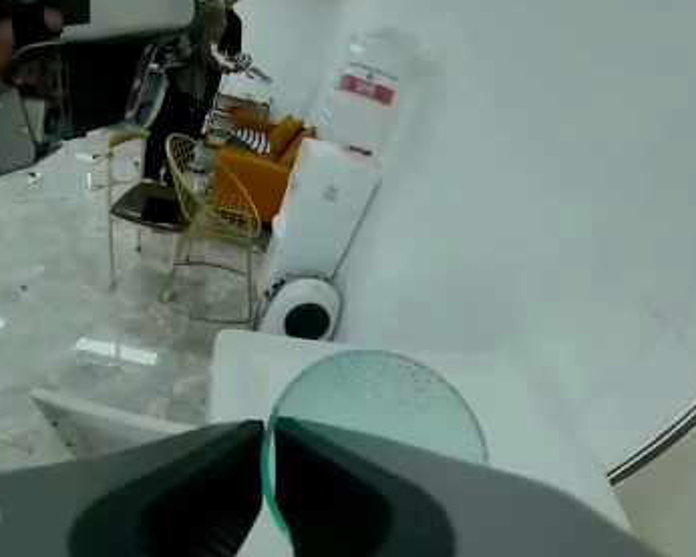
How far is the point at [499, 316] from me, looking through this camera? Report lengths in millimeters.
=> 611 mm
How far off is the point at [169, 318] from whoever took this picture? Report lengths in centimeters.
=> 120 cm
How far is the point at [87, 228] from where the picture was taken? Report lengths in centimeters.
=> 134 cm
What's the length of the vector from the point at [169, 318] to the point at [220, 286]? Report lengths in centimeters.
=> 36 cm
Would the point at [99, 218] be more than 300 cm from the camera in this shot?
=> no
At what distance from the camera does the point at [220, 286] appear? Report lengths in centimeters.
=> 150 cm
